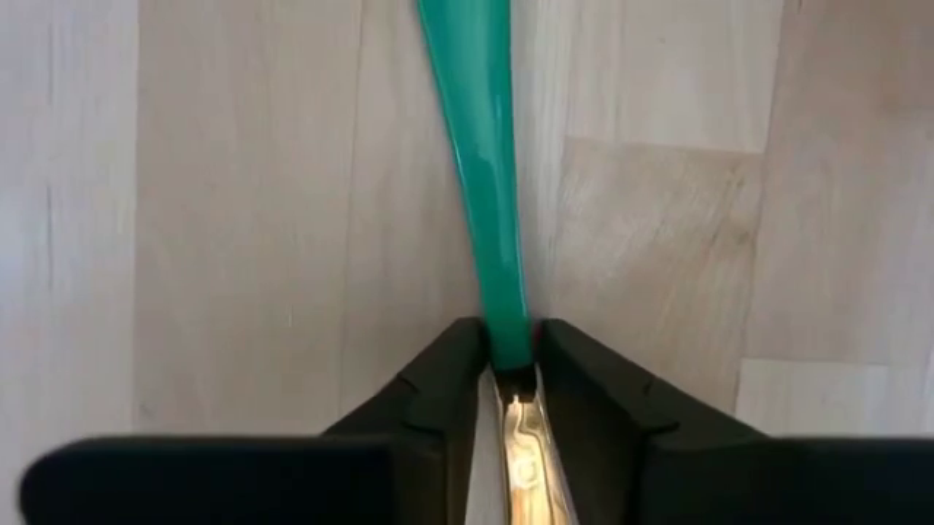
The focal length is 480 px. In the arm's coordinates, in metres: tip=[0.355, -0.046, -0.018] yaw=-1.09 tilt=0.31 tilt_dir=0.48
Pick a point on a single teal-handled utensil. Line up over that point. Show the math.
Single teal-handled utensil: at (489, 219)
Spot straight below the gripper: (509, 341)
Offset right in the image ≈ -0.005 m
Offset up in the image ≈ 0.026 m
Image right, in the arm's axes = (cos(yaw), sin(yaw)) = (cos(-1.09), sin(-1.09)) = (0.462, -0.887)
Image up, in the arm's axes = (-sin(yaw), cos(yaw)) = (0.887, 0.462)
Move = offset right × image right + offset up × image up = -0.005 × (0.462, -0.887) + 0.026 × (0.887, 0.462) = (0.021, 0.016) m
New position = tip + move = (0.355, -0.046) + (0.021, 0.016) = (0.376, -0.030) m
Length of the move = √(0.021² + 0.016²) = 0.026 m
Lined up to begin with (within 0.02 m)? 0.026 ≥ 0.02, so no
